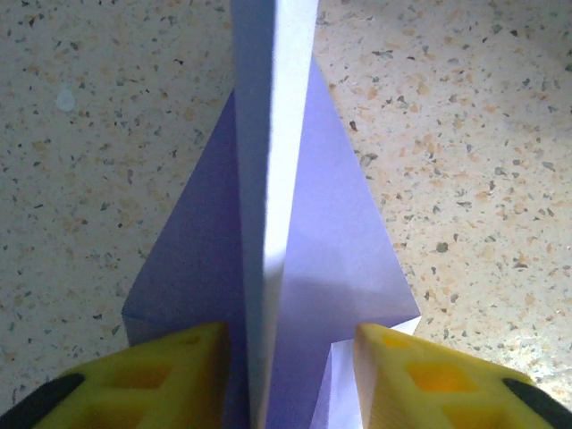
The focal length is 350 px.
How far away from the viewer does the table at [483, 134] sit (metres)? 0.111 metres
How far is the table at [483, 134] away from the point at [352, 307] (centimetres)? 6.9 centimetres
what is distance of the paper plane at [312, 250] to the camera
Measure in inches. 4.0 inches
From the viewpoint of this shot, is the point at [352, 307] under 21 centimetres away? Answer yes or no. yes
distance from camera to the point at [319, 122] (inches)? 4.4 inches
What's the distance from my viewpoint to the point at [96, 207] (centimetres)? 11.9 centimetres
